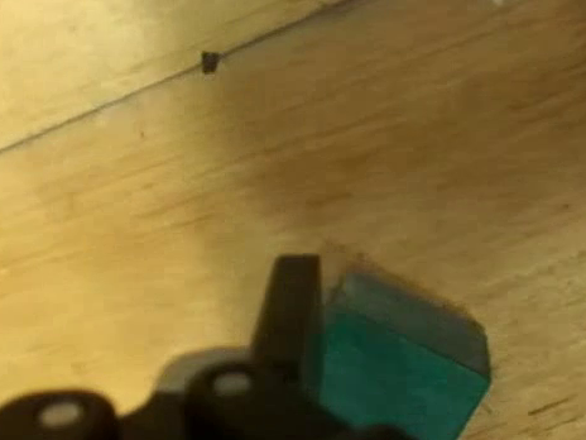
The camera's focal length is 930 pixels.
Under 120 mm from the camera, the spot at pixel column 37, row 53?
(A) Yes (B) No
-> B
closer to camera: the cube at column 402, row 369 or the spot at pixel column 479, row 213?
(A) the cube at column 402, row 369 (B) the spot at pixel column 479, row 213
-> A
What is the distance between the camera and the spot at pixel column 207, row 127?
(A) 163 mm (B) 102 mm (C) 417 mm (D) 261 mm
-> D
Give me the range from the camera to the spot at pixel column 13, row 269.
(A) 282 mm (B) 467 mm
-> A
The spot at pixel column 71, row 355 is less than 140 mm from camera, true?
(A) Yes (B) No
-> B
How far apart are the spot at pixel column 479, row 213 and the cube at column 402, row 369 in real space, point to point?
(A) 59 mm (B) 104 mm
-> A
Tell me the distance from the viewpoint to the spot at pixel column 120, row 225.
(A) 34 mm (B) 273 mm (C) 136 mm (D) 68 mm
-> B
distance from camera to the spot at pixel column 504, row 197?
(A) 158 mm (B) 253 mm
-> B
